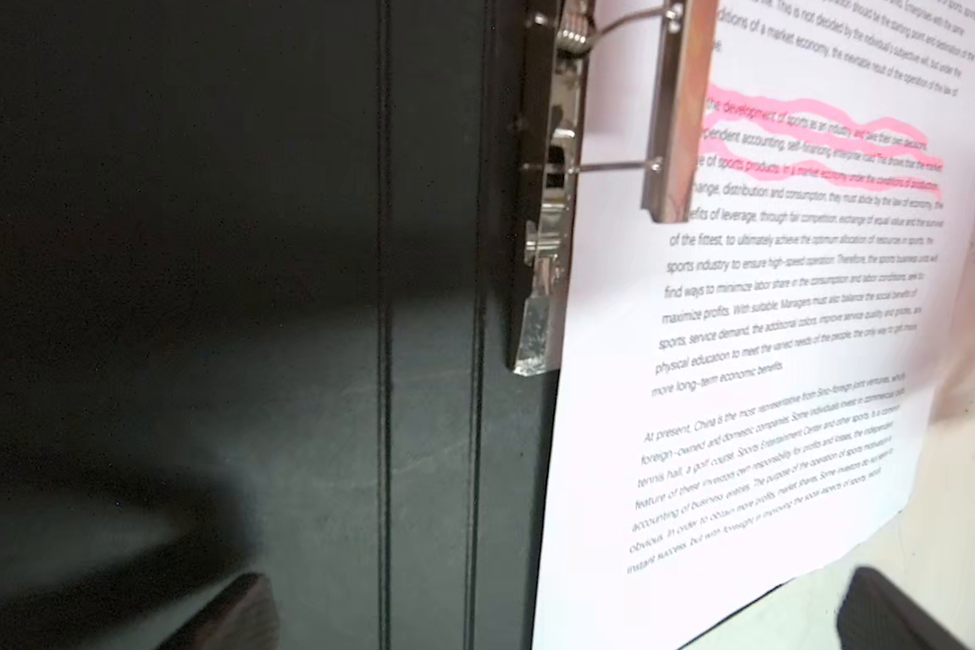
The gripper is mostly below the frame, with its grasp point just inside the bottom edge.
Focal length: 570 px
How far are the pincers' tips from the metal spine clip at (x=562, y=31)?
~3.9 inches
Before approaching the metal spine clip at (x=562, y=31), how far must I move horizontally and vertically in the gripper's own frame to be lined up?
right by 0.2 inches, then up by 3.1 inches
